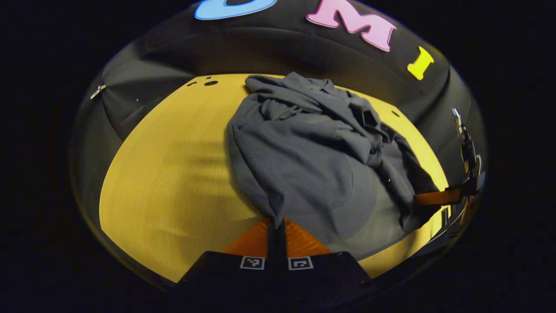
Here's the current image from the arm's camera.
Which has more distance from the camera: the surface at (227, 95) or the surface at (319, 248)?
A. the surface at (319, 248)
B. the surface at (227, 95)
B
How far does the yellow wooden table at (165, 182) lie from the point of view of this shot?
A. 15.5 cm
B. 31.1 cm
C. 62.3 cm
A
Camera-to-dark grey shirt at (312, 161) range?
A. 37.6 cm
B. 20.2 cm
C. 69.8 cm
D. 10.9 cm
B
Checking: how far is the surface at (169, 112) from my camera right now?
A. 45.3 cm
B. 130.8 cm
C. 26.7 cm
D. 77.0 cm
C
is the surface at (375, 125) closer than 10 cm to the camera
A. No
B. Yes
A
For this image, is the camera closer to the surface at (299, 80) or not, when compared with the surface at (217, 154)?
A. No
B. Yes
A
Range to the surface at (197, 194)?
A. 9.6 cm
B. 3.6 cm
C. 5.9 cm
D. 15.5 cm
D
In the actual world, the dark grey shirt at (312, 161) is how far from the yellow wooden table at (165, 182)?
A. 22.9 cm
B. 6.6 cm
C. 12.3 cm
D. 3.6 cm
A
